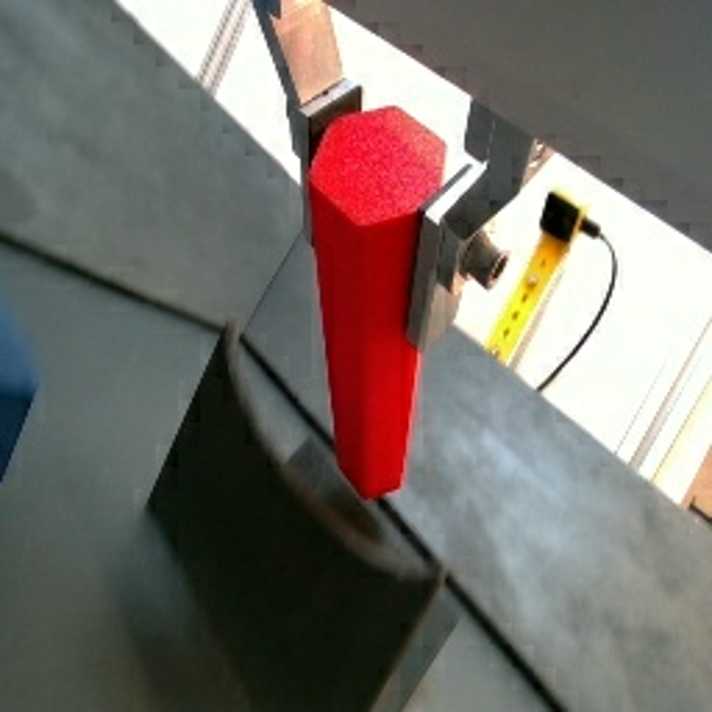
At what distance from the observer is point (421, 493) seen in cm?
38.5

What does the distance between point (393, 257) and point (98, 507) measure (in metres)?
0.147

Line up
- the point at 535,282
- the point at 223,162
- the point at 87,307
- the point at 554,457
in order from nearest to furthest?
the point at 87,307 < the point at 554,457 < the point at 223,162 < the point at 535,282

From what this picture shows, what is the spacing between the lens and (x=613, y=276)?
0.493 meters

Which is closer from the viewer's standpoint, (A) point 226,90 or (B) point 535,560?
(B) point 535,560

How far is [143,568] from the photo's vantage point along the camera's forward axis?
17.1 cm

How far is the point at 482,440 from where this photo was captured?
42.2 cm

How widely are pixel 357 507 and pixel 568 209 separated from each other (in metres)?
0.404

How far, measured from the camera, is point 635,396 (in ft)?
2.488

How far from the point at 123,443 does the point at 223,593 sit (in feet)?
0.301

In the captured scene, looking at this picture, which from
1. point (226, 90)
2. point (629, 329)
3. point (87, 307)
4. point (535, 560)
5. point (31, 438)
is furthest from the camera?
point (226, 90)

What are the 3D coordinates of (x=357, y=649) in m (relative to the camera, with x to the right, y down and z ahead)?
(0.003, 0.072, 0.143)

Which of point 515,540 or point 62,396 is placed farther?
point 515,540

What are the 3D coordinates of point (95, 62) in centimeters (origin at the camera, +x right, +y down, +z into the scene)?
(-21.7, -19.2, 37.2)

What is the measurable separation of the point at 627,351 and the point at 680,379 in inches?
3.39

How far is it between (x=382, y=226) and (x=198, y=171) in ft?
1.329

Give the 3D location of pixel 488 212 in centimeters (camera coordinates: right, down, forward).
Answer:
(3.4, -2.7, 10.6)

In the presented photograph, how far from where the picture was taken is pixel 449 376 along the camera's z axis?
0.467m

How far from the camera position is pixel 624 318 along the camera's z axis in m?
0.753

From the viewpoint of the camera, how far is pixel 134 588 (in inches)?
6.37

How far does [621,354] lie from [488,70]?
0.826 metres

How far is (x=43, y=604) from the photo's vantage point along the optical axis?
0.135 m

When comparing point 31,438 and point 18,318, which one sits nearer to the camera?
point 31,438
